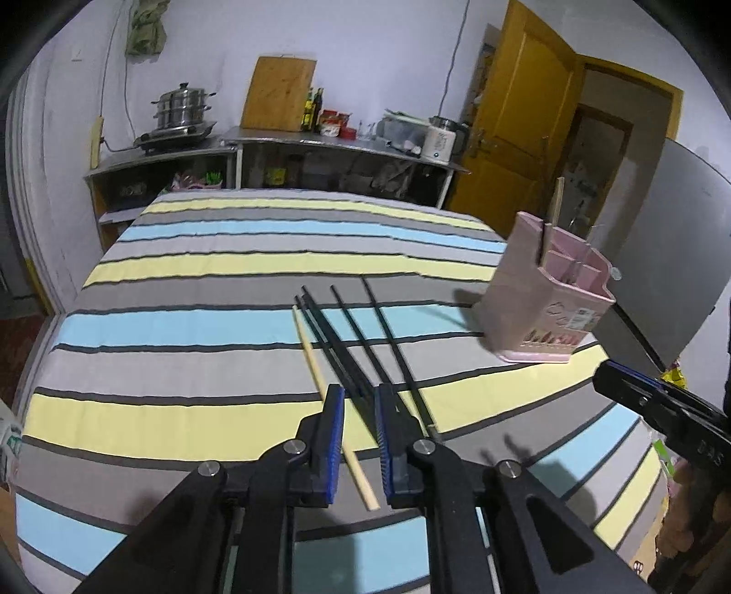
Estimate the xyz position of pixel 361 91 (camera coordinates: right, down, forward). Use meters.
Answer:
(-0.004, -1.274, 1.184)

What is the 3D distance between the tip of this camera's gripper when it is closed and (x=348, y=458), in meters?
0.08

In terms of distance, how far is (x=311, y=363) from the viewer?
232 mm

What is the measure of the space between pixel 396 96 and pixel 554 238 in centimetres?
153.5

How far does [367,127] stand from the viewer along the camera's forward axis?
130.0 cm

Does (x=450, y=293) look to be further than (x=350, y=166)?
No

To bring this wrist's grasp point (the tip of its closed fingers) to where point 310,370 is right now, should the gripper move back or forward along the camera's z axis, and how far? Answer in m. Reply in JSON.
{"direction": "forward", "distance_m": 0.096}

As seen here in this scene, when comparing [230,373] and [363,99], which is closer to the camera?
[230,373]

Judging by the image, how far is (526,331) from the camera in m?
0.26

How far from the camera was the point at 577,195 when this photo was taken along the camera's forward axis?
2733mm

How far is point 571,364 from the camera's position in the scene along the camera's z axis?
0.30 metres

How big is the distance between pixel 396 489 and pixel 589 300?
0.982 ft

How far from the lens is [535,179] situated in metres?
1.49

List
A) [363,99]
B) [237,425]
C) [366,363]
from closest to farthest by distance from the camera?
[237,425], [366,363], [363,99]

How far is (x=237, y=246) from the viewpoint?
33.5 centimetres

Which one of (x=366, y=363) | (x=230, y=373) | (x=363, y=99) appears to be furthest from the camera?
(x=363, y=99)

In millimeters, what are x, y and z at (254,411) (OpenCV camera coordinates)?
(-79, 67, 189)

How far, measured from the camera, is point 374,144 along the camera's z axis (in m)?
1.25

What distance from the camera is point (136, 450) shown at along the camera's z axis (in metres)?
0.14

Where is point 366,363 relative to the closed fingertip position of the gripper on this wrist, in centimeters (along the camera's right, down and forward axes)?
(0.4, 0.4, 11.3)

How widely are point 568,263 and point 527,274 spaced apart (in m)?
0.07

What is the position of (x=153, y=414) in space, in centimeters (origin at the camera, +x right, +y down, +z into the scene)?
(-15.6, 7.2, 15.9)

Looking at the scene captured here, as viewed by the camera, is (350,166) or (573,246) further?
(350,166)

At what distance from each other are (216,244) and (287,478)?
346mm

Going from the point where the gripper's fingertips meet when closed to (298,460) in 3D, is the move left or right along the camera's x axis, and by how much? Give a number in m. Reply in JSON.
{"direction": "left", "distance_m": 0.018}

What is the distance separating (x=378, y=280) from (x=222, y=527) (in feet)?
1.02

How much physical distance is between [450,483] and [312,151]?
1570 mm
